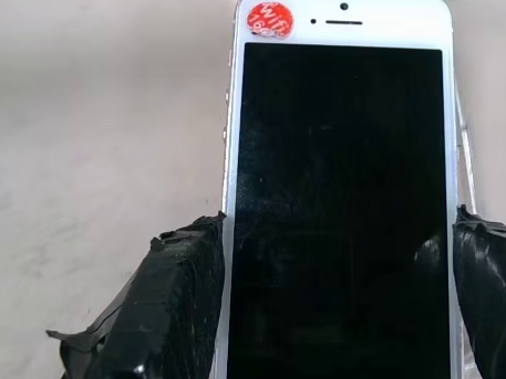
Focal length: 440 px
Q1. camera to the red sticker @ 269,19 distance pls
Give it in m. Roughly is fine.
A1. 0.11

